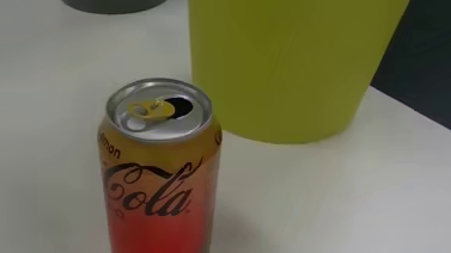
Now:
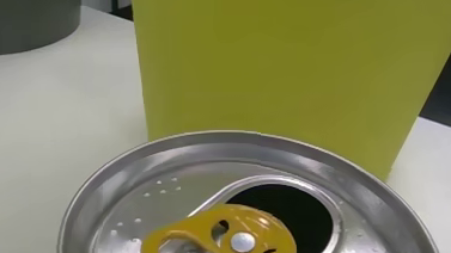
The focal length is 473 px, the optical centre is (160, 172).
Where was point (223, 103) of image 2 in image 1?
[228, 67]
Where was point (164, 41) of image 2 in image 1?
[200, 26]
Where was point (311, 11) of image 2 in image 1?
[273, 22]
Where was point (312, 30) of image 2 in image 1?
[274, 32]
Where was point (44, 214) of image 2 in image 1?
hidden
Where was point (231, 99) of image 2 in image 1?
[232, 66]
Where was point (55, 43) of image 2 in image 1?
[151, 9]
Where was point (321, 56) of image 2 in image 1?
[280, 47]
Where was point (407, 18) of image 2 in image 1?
[329, 31]
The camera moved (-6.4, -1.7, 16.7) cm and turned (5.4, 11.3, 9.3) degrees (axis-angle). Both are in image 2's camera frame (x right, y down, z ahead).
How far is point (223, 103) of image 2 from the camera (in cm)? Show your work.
Match in image 1: (228, 67)
Lens distortion: small
Without the rotation = (228, 67) rotated by (-5.4, -11.3, -9.3) degrees = (120, 111)
Disparity in x = 120 - 223 = -103 px
Pixels from centre = 120 - 160 = -40 px
Depth = (focal length × move right - pixels from centre × move ahead) / disparity = (473 × (-6.4) - (-40) × 16.7) / (-103) = (-3027.2 - (-668)) / (-103) = -2359.2 / (-103) = 22.9 cm
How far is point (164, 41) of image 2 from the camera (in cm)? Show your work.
Match in image 1: (200, 26)
Lens distortion: small
Without the rotation = (200, 26) rotated by (-5.4, -11.3, -9.3) degrees = (87, 76)
Disparity in x = 87 - 164 = -77 px
Pixels from centre = 87 - 160 = -73 px
Depth = (focal length × move right - pixels from centre × move ahead) / disparity = (473 × (-6.4) - (-73) × 16.7) / (-77) = (-3027.2 - (-1219.1)) / (-77) = -1808.1 / (-77) = 23.5 cm
